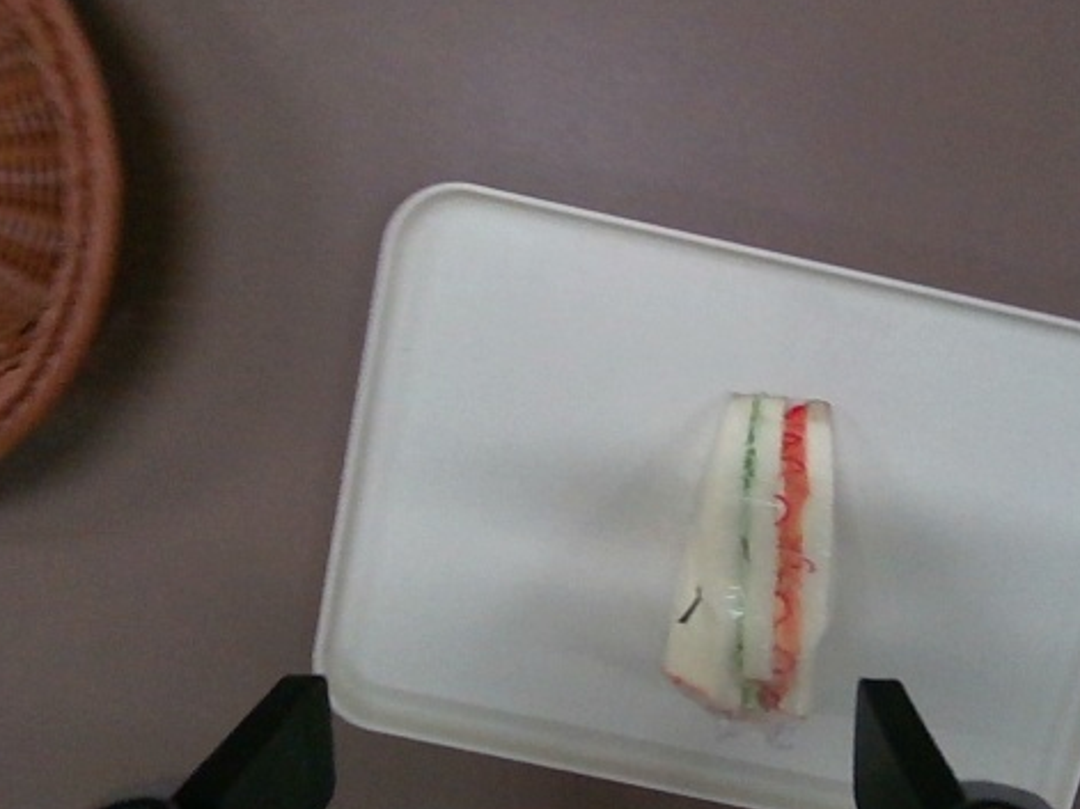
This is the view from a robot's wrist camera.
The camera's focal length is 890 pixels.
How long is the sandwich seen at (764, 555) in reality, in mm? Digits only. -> 152
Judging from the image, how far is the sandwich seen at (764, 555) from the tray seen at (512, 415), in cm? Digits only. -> 13.3
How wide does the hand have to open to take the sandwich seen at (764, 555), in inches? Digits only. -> 2.7
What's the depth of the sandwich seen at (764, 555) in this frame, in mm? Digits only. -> 403
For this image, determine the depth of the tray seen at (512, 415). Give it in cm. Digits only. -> 41.7
